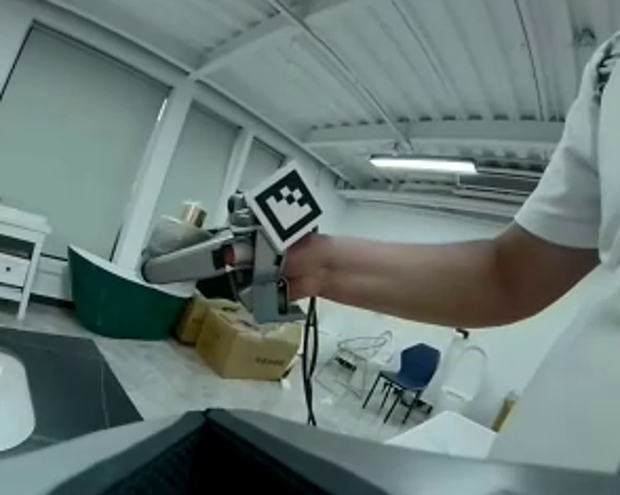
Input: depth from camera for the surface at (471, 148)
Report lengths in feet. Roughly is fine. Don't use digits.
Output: twelve feet
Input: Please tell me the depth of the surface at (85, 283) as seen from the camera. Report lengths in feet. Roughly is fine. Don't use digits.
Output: seven feet
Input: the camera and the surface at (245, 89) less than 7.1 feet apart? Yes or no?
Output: no
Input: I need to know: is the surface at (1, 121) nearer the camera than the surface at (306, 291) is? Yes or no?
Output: no
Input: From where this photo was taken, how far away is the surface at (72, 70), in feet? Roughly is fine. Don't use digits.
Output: seven feet
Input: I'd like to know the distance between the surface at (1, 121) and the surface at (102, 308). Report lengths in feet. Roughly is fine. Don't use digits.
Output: seven feet
